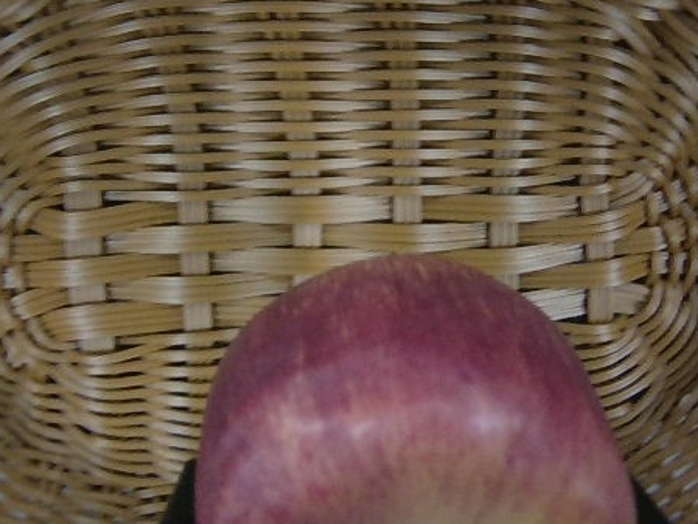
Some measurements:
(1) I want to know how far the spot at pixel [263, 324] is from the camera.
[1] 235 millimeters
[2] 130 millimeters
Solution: [2] 130 millimeters
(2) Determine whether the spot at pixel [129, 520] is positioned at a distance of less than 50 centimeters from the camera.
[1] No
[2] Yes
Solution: [2] Yes
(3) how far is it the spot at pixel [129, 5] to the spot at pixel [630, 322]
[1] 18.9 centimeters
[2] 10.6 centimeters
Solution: [1] 18.9 centimeters
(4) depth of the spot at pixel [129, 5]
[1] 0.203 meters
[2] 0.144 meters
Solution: [1] 0.203 meters
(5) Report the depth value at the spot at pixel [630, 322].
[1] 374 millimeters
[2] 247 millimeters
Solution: [2] 247 millimeters
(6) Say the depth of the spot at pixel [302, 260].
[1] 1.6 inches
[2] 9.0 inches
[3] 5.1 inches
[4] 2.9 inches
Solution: [2] 9.0 inches
